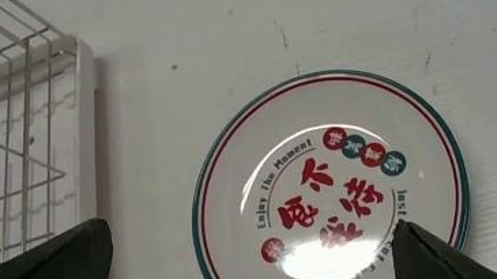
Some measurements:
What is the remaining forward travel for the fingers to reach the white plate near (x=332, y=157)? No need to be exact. approx. 0.18 m
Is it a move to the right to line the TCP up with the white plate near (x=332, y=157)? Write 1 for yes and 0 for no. 1
